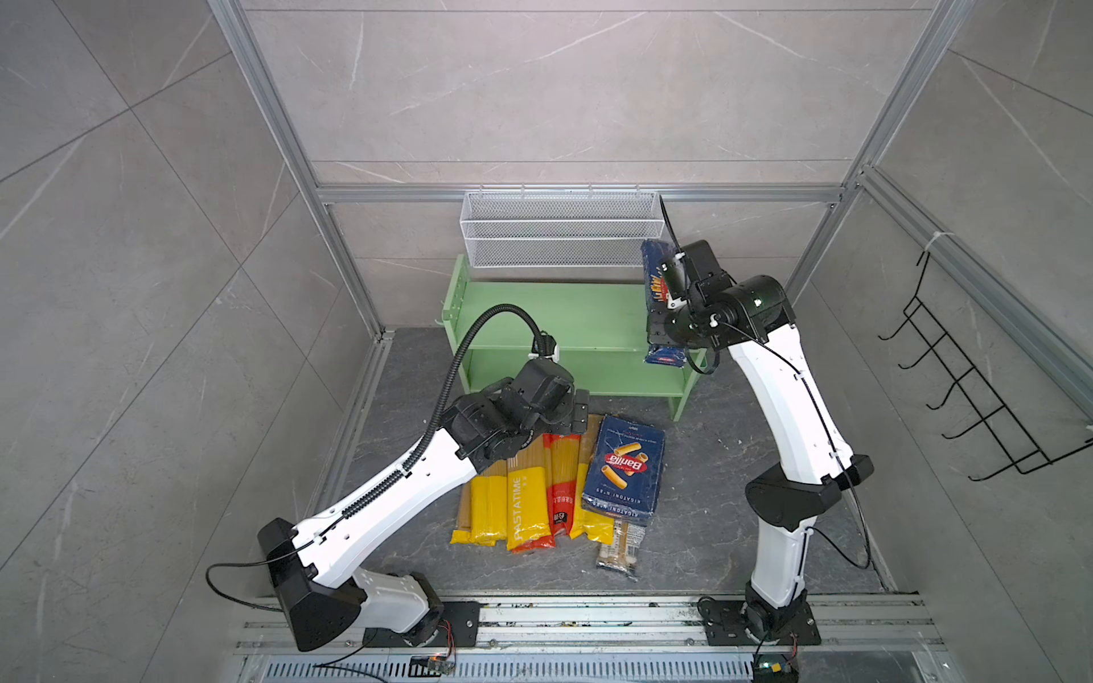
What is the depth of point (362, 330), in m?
1.21
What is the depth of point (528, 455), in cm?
91.1
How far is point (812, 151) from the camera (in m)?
0.88
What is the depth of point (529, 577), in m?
0.81
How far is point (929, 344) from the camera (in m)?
0.75
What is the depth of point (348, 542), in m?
0.40
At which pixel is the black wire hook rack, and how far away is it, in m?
(1026, 456), 0.593 m
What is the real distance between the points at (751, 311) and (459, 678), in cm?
74.4
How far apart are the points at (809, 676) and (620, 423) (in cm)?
53.7
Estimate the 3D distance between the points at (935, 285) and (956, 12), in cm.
44.6
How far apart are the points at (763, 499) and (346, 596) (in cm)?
50.1
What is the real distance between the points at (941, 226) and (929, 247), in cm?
4.8
